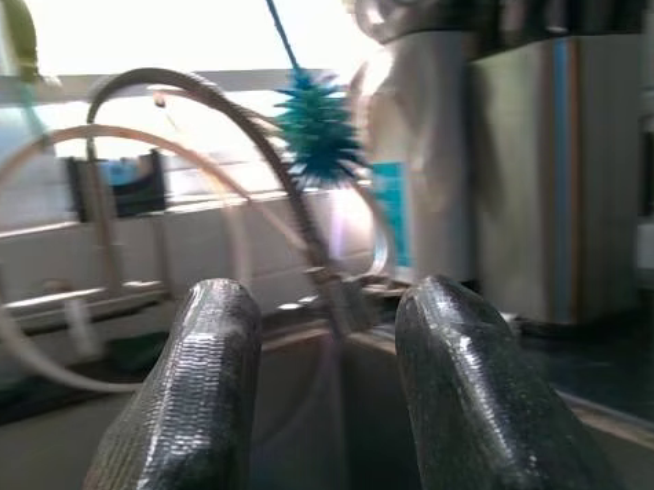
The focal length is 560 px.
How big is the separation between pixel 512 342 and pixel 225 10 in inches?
21.94

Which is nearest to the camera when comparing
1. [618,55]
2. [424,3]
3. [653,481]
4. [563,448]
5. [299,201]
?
[563,448]

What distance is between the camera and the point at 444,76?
1.585 ft

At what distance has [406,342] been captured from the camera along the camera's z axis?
0.095 metres

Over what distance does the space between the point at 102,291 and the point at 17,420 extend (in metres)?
0.117

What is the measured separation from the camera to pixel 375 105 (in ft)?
1.665

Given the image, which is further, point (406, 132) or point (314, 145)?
point (406, 132)

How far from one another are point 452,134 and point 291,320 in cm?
23.2

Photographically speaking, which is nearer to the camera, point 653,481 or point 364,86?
point 653,481

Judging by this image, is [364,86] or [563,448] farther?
[364,86]

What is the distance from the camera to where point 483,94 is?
0.474 m

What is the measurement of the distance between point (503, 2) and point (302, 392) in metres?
0.380

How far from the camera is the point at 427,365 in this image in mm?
82

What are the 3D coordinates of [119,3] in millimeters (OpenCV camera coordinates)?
(-194, -226, 507)

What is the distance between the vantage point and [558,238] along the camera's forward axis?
43.5cm

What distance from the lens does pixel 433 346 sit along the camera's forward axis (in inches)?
3.19

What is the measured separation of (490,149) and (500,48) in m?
0.079

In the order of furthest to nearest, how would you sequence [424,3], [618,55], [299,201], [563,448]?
[424,3] > [618,55] > [299,201] > [563,448]

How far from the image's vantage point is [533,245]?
0.443 m

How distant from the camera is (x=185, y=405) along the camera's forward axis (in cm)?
6.1

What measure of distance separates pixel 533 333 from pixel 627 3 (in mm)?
269

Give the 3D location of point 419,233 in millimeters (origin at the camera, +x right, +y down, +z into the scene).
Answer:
(85, -10, 510)

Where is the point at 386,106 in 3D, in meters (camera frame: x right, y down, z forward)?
(0.053, -0.124, 0.504)
